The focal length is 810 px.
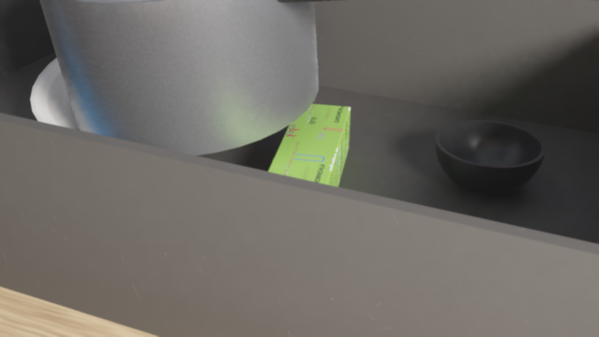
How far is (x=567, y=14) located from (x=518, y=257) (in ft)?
1.288

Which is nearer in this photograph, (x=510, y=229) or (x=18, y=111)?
(x=510, y=229)

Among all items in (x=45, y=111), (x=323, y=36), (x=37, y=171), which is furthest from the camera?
(x=323, y=36)

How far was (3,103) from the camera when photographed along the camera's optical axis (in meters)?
0.758

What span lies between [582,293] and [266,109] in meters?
0.280

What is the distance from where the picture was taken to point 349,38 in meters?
0.772

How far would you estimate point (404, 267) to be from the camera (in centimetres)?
37.9

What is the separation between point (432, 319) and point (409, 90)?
41.4cm

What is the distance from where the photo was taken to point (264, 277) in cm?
41.7

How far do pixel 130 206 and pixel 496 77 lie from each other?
41.3 centimetres

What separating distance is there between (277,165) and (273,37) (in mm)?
90

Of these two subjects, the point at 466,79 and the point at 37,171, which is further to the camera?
the point at 466,79

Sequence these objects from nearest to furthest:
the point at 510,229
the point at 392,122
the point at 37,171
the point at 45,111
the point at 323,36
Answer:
1. the point at 510,229
2. the point at 37,171
3. the point at 45,111
4. the point at 392,122
5. the point at 323,36

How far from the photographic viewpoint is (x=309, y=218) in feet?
1.276

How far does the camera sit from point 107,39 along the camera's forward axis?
1.711 feet

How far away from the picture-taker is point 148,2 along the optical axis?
0.501 metres

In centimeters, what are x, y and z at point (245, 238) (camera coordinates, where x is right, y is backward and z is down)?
(-2.8, -41.1, 3.6)

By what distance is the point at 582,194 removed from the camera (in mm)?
618

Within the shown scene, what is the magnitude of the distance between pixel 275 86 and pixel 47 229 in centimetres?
18.5

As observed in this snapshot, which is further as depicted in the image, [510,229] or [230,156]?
[230,156]

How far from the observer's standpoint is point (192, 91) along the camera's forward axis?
53.7 centimetres

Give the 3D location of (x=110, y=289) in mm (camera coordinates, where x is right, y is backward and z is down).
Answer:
(-110, -470, 70)

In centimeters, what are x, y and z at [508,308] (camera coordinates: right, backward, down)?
(9.4, -36.5, 6.3)
